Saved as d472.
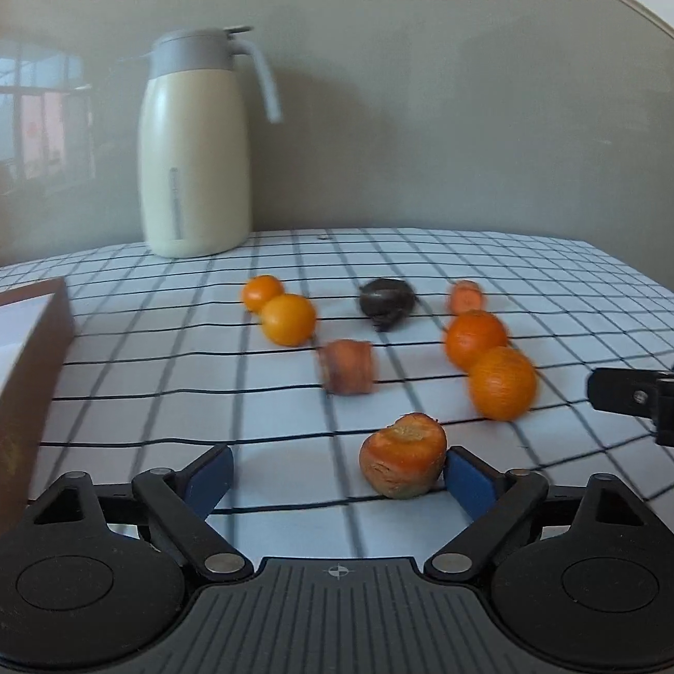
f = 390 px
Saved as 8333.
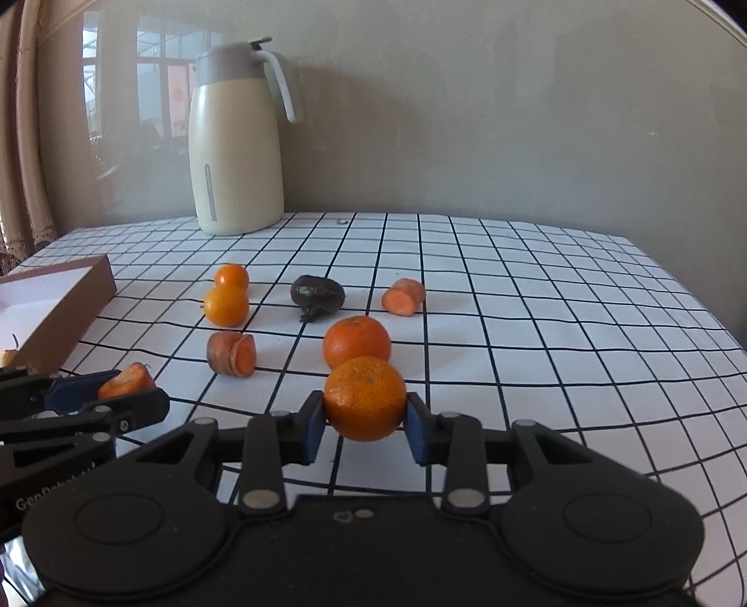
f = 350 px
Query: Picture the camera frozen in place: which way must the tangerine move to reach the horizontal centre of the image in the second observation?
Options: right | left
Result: right
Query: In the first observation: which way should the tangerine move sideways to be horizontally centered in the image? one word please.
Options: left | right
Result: left
